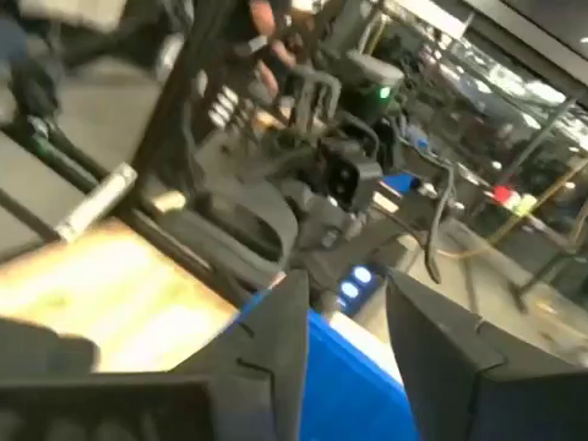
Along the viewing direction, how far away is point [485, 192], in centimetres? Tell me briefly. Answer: Looking through the camera, point [485, 192] is about 428.6 centimetres away.
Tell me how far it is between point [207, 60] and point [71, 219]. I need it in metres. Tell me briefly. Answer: The estimated distance from point [71, 219] to point [207, 60] is 0.338 metres.
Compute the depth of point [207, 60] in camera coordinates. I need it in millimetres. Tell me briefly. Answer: From where the picture was taken, point [207, 60] is about 619 millimetres away.
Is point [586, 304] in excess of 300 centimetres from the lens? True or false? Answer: True.
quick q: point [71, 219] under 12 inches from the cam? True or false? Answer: False.
